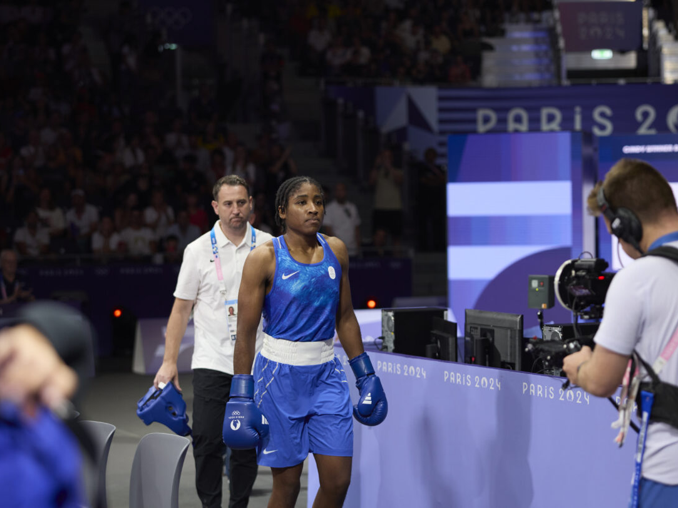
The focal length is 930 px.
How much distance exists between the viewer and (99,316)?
1316 cm

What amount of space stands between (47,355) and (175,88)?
16.6 m

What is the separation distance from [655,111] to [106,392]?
9028mm

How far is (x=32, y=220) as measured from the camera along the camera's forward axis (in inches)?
514

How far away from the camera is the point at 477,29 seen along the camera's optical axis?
1912cm

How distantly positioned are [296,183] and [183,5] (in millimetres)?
14342

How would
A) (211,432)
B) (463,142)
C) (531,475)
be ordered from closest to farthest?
(531,475)
(211,432)
(463,142)

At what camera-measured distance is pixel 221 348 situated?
546 cm

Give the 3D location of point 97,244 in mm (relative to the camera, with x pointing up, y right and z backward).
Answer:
(137, -3403, -13226)

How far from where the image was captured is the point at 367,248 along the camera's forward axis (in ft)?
45.9

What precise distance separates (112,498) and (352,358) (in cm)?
263

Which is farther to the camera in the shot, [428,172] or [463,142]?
[428,172]

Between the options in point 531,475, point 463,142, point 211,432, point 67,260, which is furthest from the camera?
point 67,260

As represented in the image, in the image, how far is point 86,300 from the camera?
12.7 meters

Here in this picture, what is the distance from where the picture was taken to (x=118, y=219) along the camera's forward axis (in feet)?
44.7

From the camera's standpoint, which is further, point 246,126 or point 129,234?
point 246,126

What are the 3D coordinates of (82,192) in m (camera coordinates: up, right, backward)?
(0.90, -3.73, -13.64)

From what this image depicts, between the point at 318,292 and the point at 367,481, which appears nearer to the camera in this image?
the point at 318,292

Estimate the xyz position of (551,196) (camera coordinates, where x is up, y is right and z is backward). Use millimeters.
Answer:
(590, 2191, -9478)

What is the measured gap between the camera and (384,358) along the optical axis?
549 cm

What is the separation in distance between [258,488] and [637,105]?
981 centimetres

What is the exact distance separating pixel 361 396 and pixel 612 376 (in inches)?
80.1

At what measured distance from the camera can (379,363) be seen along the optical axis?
5.54 metres
